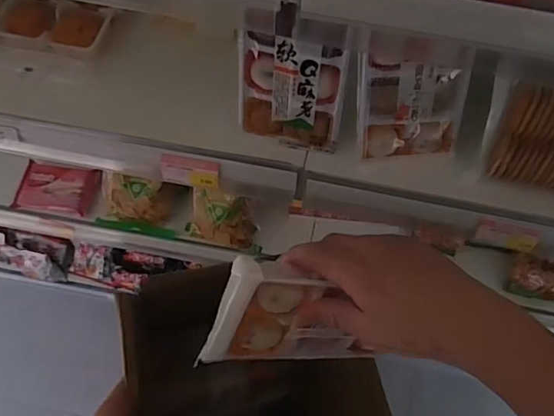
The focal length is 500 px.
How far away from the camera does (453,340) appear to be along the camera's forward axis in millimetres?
365

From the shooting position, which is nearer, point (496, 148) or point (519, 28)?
point (519, 28)

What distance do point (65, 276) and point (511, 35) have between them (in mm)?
1388

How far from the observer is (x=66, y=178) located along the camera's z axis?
1038 mm

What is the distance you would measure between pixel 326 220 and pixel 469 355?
62.9 centimetres

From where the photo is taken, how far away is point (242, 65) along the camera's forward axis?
54.7cm

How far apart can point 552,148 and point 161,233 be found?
71.8 cm

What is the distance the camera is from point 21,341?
67.29 inches

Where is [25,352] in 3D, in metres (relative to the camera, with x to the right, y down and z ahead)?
(-0.786, 0.458, 1.709)

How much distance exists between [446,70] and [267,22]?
0.617 ft

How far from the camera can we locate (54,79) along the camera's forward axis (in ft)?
2.123

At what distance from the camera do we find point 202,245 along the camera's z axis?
100.6cm

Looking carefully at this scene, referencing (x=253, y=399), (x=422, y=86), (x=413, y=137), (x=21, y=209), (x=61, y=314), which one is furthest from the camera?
(x=61, y=314)

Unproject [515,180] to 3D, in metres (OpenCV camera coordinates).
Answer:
(0.273, -0.032, 0.546)

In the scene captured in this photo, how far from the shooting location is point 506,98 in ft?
1.625

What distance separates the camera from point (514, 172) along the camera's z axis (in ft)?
1.771

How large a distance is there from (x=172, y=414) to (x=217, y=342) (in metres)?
0.300

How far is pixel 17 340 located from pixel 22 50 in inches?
52.24

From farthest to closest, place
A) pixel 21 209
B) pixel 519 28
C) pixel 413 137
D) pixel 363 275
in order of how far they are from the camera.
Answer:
pixel 21 209 → pixel 413 137 → pixel 519 28 → pixel 363 275

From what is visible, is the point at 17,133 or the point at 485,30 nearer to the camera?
the point at 485,30

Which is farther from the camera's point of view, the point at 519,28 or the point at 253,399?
the point at 253,399

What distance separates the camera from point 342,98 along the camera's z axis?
1.773 feet

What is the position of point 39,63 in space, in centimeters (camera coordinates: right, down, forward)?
(-28.6, -17.8, 64.8)
